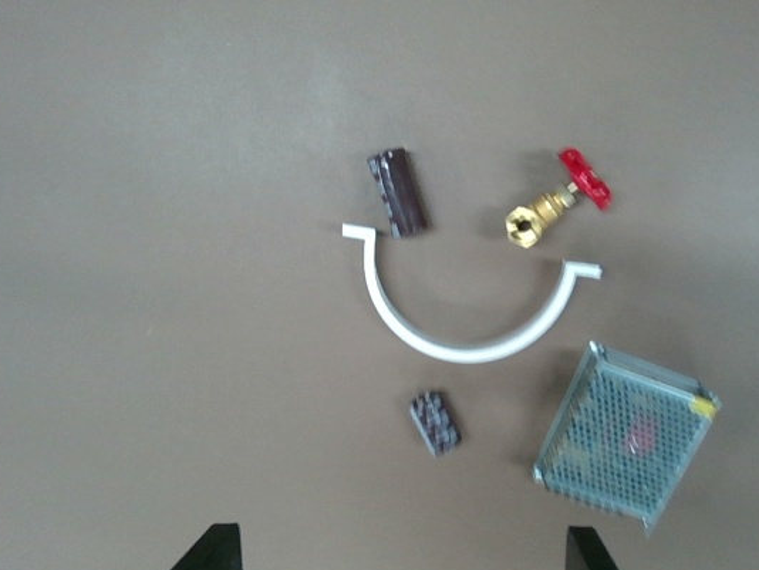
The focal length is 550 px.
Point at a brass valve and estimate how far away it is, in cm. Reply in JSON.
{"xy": [526, 223], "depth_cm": 41.4}
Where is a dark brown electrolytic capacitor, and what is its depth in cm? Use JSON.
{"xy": [391, 167], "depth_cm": 40.2}
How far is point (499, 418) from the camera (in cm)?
47.5
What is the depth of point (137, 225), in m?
0.444
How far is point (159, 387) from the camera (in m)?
0.482
